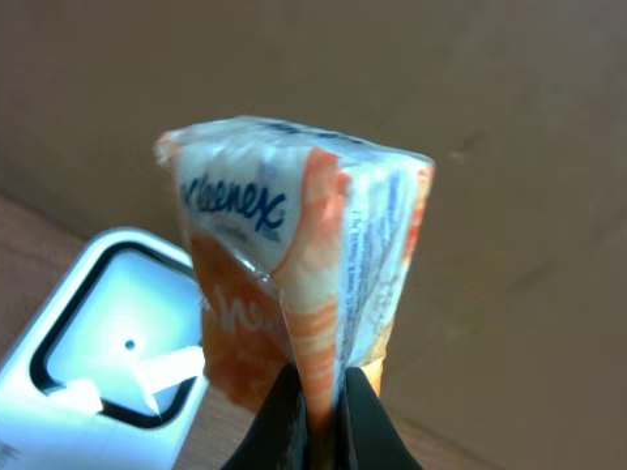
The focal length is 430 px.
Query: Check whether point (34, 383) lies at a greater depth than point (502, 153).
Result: no
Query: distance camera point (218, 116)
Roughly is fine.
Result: about 252 millimeters
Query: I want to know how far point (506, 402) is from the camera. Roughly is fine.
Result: about 348 millimeters
